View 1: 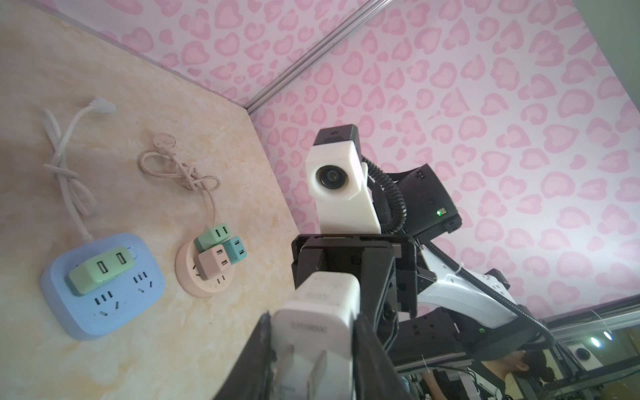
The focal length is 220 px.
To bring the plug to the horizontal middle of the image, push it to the right.
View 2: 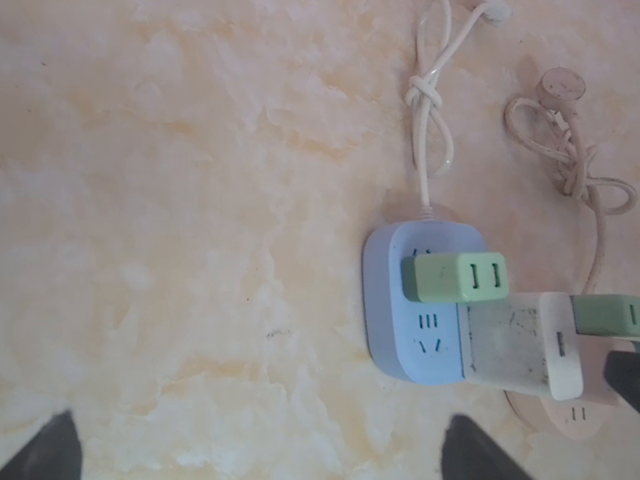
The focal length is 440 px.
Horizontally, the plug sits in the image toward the right.
